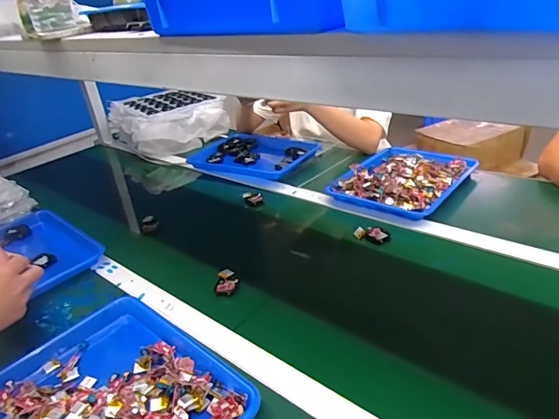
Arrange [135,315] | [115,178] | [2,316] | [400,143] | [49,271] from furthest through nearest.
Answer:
[400,143] → [115,178] → [49,271] → [135,315] → [2,316]

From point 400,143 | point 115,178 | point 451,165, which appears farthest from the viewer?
point 400,143

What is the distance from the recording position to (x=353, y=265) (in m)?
1.336

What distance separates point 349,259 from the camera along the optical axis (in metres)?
1.335

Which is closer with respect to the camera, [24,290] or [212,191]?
[24,290]

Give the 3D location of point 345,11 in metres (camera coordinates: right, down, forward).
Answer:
(0.046, -0.137, 0.292)

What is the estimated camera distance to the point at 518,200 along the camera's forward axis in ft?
2.989

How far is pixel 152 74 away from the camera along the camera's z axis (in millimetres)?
492

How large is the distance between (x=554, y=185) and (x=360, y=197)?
16.38 inches

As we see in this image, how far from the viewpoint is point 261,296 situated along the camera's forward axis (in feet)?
2.309

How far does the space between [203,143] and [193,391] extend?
95.8cm

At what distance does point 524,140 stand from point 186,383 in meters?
2.273

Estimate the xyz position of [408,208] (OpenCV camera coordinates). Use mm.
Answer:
(256, -2, 836)

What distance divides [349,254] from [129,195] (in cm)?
85.3

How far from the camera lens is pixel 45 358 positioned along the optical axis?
60.4 cm

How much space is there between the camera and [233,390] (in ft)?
1.728

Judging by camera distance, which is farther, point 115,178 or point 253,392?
point 115,178

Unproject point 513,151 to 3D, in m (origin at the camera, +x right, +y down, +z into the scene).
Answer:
(1.234, -0.306, 2.217)

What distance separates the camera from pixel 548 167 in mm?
907

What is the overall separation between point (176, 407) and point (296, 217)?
2.719 feet

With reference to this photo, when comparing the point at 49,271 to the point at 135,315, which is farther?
the point at 49,271

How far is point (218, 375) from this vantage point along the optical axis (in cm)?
54.9

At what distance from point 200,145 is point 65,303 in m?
0.739
